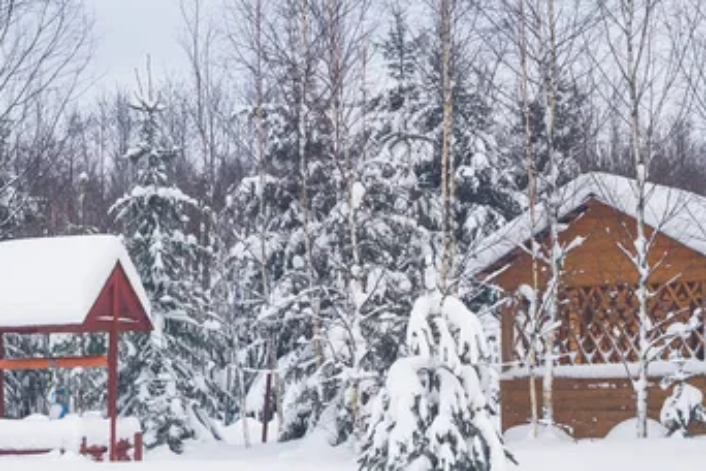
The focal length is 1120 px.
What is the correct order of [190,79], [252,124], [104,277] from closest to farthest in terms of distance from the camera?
[104,277], [252,124], [190,79]

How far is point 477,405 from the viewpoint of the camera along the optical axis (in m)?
11.1

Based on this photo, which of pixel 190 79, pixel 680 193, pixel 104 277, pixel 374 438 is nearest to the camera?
pixel 374 438

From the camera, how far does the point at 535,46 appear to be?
19.2m

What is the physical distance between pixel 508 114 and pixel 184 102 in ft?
69.1

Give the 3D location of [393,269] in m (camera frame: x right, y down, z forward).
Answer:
(0.68, 0.58, 19.04)

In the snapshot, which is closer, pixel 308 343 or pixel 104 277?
pixel 104 277

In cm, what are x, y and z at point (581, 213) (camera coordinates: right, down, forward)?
(404, -38, 2007)

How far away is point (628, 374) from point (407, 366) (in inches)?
336

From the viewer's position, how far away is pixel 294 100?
723 inches

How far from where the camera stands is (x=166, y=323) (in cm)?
2176

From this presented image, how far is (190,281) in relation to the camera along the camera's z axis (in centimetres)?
2374

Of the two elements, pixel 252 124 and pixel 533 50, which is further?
pixel 252 124

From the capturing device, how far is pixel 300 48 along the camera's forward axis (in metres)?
18.1

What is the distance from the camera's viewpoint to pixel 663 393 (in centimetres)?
1906

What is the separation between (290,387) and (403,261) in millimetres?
4121

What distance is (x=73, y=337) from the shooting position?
989 inches

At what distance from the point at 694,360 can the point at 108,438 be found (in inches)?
376

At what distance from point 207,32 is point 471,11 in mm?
15096

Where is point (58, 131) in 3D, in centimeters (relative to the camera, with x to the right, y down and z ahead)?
(-1127, -400, 4263)

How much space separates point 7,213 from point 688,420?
13352 millimetres

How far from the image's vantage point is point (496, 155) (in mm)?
23943

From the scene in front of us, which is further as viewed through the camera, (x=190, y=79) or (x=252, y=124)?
(x=190, y=79)
